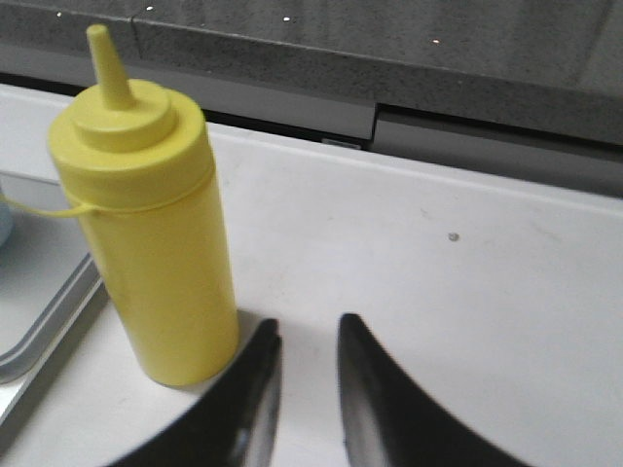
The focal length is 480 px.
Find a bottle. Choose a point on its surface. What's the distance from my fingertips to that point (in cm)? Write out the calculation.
Where the fingertips would meet: pixel (320, 353), depth ≈ 11.7 cm
Bottle: pixel (128, 145), depth ≈ 17.4 cm
Ahead = object depth − fingertip depth = 17.4 − 11.7 = 5.7 cm
Right of the fingertips ≈ -6.8 cm
Down from the fingertips ≈ -6.0 cm
Straight-line distance = √(ahead² + right² + down²) = √(5.7² + (-6.8)² + (-6.0)²) = 10.7 cm
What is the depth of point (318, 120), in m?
0.46
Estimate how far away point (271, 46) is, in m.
0.40
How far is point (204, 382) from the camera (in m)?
0.28
